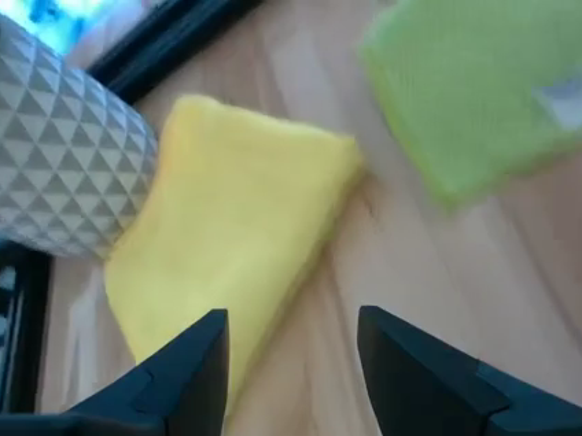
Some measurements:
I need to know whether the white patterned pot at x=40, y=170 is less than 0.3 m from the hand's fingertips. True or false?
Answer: true
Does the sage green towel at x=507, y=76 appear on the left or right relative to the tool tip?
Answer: It's right for the sage green towel at x=507, y=76.
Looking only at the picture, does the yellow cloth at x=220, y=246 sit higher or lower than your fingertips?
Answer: The yellow cloth at x=220, y=246 is higher in the picture.
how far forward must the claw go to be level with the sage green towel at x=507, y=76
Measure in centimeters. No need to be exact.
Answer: It's 11 cm.
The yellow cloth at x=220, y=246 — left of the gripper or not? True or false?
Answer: true
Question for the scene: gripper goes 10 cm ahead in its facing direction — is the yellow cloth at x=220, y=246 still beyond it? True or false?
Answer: true
